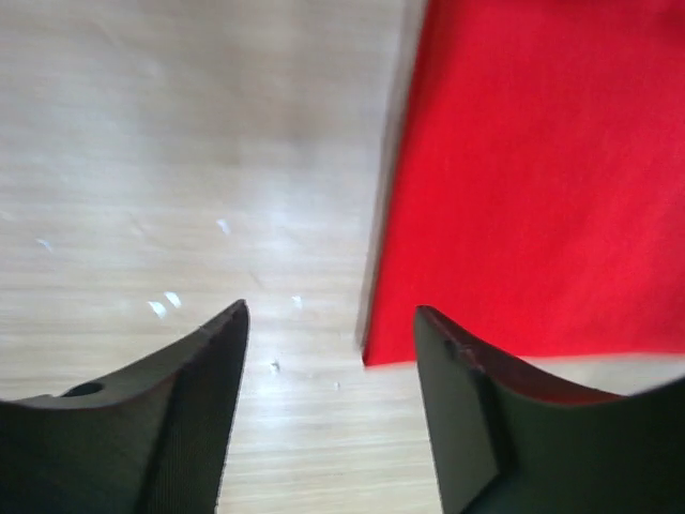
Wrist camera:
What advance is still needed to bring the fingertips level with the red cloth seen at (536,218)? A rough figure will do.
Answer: approx. 8 centimeters
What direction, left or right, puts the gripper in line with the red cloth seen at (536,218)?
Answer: right
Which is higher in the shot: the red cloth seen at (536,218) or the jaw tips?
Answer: the red cloth seen at (536,218)
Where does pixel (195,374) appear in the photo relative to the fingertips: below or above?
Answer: below
